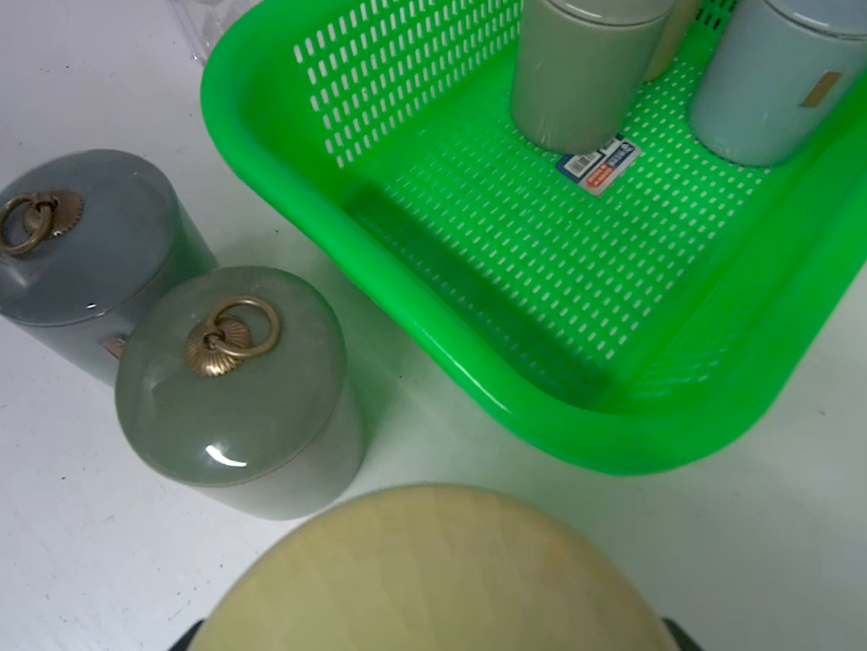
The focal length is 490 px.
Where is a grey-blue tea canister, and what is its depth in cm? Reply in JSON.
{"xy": [830, 0], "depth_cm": 24.5}
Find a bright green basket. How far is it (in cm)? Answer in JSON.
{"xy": [623, 317], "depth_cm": 27.6}
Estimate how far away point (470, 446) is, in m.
0.248
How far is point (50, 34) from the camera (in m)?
0.368
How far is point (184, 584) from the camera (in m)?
0.221
